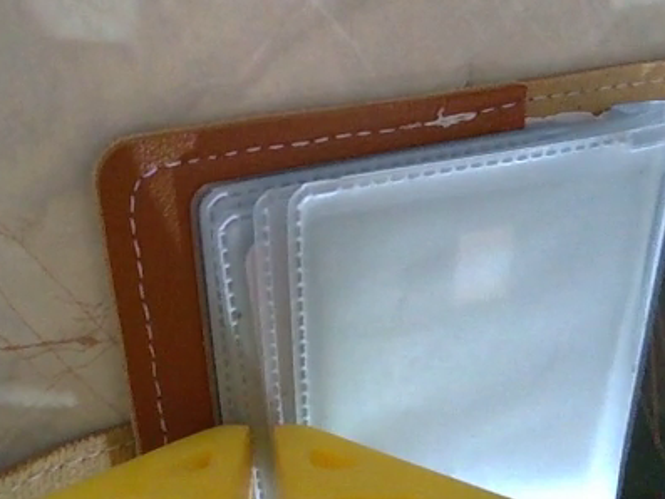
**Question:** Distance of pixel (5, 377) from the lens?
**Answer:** 8.1 cm

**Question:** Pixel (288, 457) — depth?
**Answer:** 7.9 cm

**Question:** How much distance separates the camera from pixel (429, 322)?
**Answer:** 9.2 cm

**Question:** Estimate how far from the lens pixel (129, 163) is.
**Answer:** 7.3 cm

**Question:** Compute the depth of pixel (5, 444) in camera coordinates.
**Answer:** 8.5 cm

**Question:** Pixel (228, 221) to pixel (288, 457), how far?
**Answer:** 2.9 cm

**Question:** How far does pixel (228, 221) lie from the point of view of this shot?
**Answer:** 7.8 cm

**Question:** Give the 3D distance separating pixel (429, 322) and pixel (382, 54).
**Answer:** 3.6 cm

